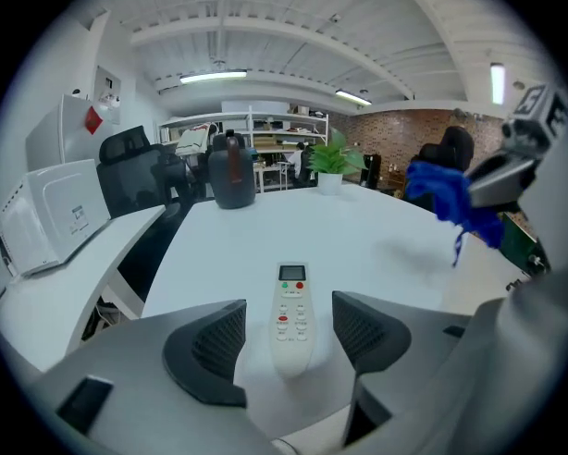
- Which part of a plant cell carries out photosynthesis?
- The chloroplast
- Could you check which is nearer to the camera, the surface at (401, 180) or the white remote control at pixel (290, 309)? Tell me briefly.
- Going with the white remote control at pixel (290, 309).
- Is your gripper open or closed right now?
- My gripper is open.
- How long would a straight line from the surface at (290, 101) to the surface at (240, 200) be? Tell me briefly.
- Straight line: 424.6 centimetres.
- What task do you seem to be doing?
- I seem to be lining up my gripper to pick up a remote control from a white table.
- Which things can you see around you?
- Remote control, white table, potted plant, microwave, office chairs, shelves, blue cloth, brick wall
